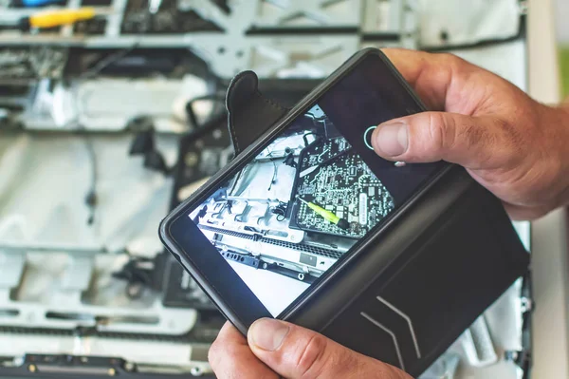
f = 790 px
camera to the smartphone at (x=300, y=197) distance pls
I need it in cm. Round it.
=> Somewhere near 37 cm.
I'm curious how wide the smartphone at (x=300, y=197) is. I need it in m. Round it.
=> Probably around 0.07 m.
